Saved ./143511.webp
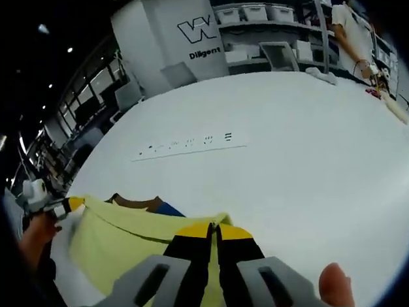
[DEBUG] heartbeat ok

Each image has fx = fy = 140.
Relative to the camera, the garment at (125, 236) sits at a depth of 161 mm.
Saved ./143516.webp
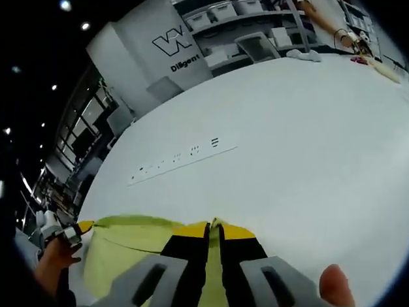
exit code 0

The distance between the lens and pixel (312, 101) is 204 mm.
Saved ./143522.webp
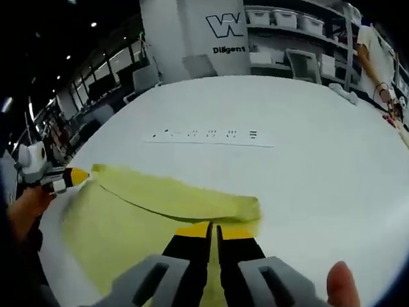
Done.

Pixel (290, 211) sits 131 mm from the camera.
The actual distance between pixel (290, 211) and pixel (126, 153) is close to 343 mm.
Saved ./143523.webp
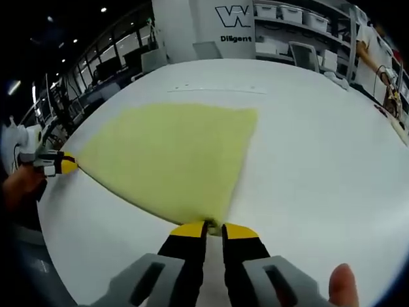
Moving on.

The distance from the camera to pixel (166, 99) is 348 mm.
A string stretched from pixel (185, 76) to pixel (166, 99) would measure 218 mm.
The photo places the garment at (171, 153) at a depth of 185 mm.
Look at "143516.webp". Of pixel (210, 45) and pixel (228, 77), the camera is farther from pixel (210, 45).
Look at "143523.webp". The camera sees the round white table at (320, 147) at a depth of 158 mm.
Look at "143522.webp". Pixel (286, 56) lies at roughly 1343 mm from the camera.
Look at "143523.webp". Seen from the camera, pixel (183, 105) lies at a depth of 285 mm.
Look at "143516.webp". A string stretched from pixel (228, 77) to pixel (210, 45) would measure 1768 mm.
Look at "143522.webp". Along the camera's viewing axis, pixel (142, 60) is 1757 mm out.
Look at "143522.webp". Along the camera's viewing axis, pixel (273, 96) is 383 mm out.
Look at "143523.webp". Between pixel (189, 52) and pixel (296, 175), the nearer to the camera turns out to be pixel (296, 175).
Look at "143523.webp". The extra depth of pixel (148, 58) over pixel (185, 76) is 1168 mm.
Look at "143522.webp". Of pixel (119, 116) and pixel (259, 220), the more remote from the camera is pixel (119, 116).
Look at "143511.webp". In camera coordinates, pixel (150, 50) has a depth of 1594 mm.
